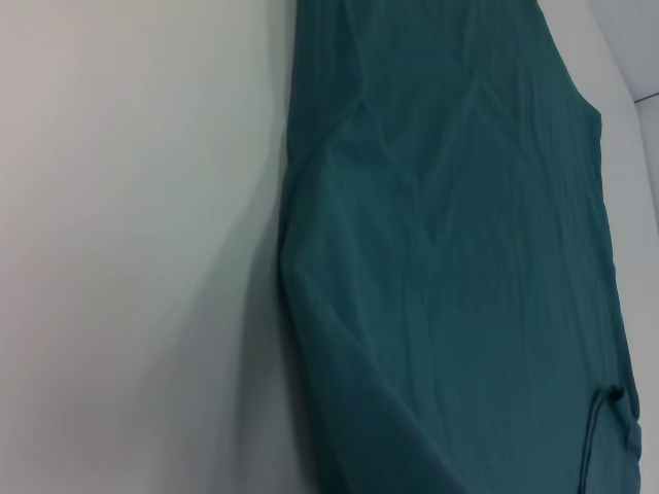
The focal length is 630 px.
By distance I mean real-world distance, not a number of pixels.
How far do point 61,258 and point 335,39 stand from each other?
183 millimetres

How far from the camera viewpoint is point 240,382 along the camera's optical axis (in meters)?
0.20

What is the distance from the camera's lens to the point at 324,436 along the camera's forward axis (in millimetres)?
226

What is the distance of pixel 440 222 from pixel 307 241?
13.8 centimetres

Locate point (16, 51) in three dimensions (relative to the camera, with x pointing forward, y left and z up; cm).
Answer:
(16.9, 8.1, 5.3)

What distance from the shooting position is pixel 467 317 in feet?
1.18

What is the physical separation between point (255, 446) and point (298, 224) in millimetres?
84

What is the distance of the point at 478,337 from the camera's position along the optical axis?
0.36 metres

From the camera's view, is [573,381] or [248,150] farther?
[573,381]

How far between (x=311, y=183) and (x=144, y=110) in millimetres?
78

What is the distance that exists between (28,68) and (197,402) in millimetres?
105

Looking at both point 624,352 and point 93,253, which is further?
point 624,352

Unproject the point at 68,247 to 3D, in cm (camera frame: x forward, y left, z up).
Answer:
(16.7, 6.7, 0.1)

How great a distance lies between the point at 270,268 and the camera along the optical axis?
0.23 meters

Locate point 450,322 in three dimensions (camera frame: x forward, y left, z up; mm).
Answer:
(338, -69, -39)

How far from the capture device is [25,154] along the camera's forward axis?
164 millimetres

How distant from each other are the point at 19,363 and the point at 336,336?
113 millimetres

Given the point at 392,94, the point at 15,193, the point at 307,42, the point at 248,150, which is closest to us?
the point at 15,193

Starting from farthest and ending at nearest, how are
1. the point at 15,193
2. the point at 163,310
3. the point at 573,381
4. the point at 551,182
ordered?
the point at 551,182, the point at 573,381, the point at 163,310, the point at 15,193

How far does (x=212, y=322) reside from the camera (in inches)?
7.95

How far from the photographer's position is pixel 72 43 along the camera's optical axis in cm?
18.4

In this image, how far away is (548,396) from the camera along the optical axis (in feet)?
1.41

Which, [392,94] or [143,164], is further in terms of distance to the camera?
[392,94]
